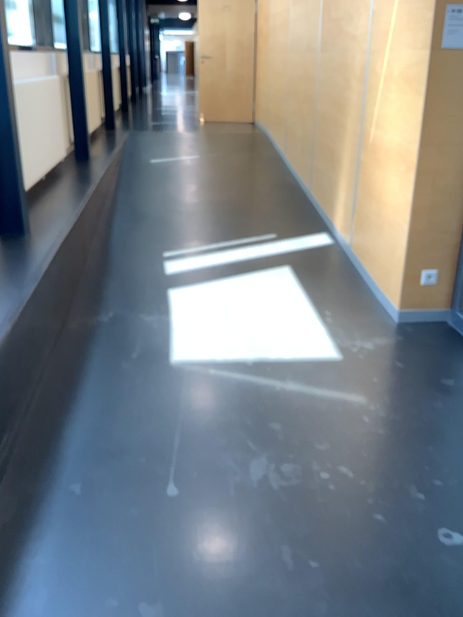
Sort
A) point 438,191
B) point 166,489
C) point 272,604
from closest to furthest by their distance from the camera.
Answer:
point 272,604 → point 166,489 → point 438,191

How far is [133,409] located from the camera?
2920mm

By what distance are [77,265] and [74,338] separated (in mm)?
895

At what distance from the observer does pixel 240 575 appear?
200cm

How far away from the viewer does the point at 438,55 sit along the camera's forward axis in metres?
3.41

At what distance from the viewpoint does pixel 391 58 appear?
13.4 ft

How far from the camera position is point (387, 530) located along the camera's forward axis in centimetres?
220

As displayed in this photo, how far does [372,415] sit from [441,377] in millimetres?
587

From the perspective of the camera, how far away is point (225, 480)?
96.5 inches

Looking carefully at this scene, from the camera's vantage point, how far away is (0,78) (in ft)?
11.8

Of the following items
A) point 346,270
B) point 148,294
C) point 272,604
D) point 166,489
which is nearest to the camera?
point 272,604

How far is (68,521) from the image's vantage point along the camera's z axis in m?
2.21

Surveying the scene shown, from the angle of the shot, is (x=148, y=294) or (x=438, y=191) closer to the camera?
(x=438, y=191)

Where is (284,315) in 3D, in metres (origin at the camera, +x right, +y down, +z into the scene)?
(0.33, 0.04, 4.00)

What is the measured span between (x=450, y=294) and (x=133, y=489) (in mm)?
2437

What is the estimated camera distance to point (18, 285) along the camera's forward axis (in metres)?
3.08

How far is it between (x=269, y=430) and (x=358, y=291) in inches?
74.6

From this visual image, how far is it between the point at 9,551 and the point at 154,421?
2.94 ft

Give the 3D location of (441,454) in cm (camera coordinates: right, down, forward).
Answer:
(86, 60, 264)

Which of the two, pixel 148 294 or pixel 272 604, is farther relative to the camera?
pixel 148 294

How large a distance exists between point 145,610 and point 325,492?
830 millimetres

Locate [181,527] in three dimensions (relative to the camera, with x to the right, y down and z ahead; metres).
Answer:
(-0.17, 0.76, 2.20)
